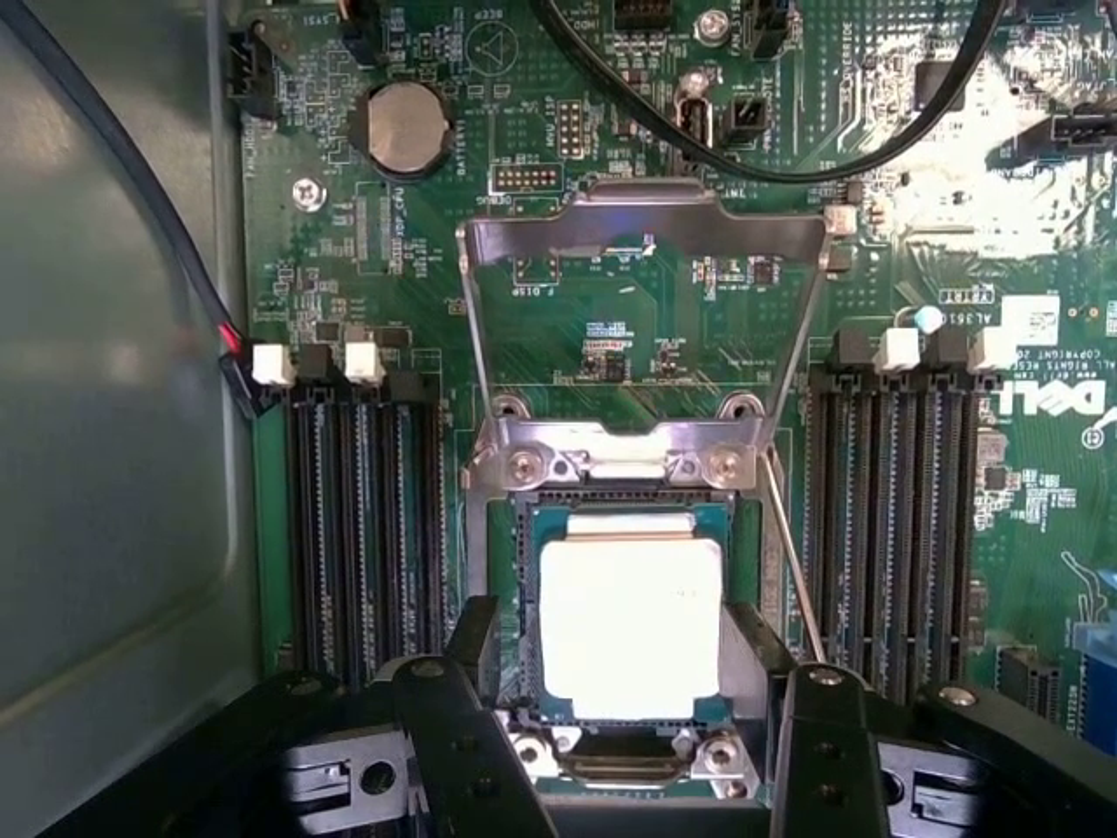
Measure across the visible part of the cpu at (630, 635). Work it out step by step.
True size ≈ 4.3 cm
Edges: (630, 540), (630, 720)
Size in pixels = 720 - 540 = 180 px
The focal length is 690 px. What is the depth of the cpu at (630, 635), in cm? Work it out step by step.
Depth = focal length × true size / size in pixels = 690 × 4.3 / 180 = 16.5 cm
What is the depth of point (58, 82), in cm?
11.0
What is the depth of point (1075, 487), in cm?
16.1
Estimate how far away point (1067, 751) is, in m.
0.080
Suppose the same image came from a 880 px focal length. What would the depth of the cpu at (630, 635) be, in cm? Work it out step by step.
Depth = focal length × true size / size in pixels = 880 × 4.3 / 180 = 21.0 cm
